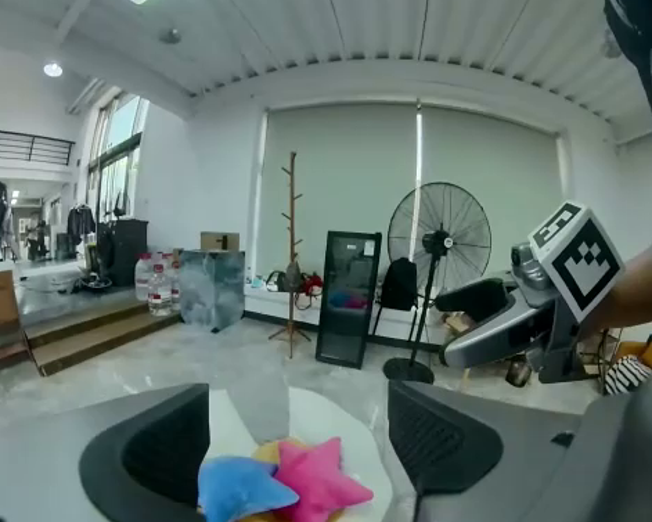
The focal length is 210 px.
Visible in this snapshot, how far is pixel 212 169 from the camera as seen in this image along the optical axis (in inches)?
89.76

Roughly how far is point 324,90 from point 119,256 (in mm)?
3059

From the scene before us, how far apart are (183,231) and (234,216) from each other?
87.3 centimetres

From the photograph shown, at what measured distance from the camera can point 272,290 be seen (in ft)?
7.33

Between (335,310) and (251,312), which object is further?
(251,312)

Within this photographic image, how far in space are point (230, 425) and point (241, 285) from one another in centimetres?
172.2

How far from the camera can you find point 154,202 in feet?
8.35

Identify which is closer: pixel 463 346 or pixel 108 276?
pixel 463 346

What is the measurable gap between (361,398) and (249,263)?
1818 millimetres

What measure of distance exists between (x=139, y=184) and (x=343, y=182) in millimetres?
3308

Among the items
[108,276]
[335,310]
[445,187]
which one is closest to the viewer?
[445,187]

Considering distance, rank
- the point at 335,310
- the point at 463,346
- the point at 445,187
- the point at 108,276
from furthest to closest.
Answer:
the point at 108,276, the point at 335,310, the point at 445,187, the point at 463,346

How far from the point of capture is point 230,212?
226.8 centimetres

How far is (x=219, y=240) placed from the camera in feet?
7.22

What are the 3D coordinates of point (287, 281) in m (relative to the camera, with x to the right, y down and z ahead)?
(-0.316, 0.168, 1.684)

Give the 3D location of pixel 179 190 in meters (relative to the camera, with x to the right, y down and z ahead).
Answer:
(-1.968, -1.013, 2.413)

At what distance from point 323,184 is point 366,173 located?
0.46 metres

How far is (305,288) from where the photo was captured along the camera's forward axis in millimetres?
2199

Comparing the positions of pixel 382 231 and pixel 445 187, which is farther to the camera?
pixel 382 231

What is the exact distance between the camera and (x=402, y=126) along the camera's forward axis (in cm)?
199.4

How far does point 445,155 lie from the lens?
193.7 centimetres

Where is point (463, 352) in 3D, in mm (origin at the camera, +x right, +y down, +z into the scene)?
(110, 69, 143)

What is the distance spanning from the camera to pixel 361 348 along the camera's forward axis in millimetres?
1536
